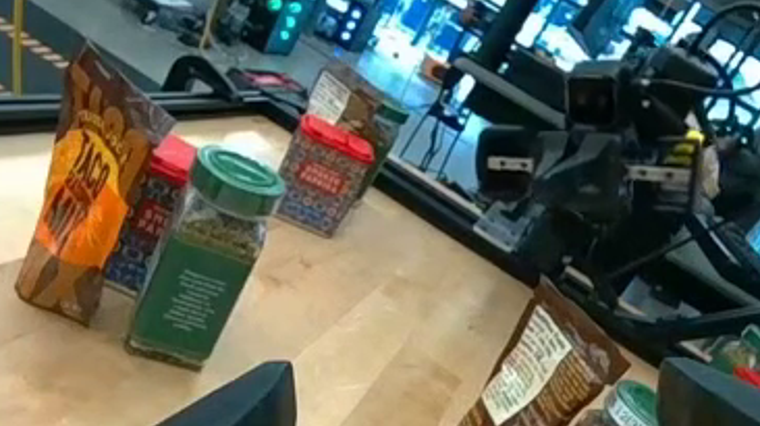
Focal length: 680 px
Input: Would a right-to-left scan of this photo reach the green-lidded jar at 200,271 before the brown sachet at 559,362?
A. yes
B. no
Output: B
Input: Which of the green-lidded jar at 200,271 or the brown sachet at 559,362 would come nearer the other if slid rightward in the camera's view?
A. the green-lidded jar
B. the brown sachet
Output: A
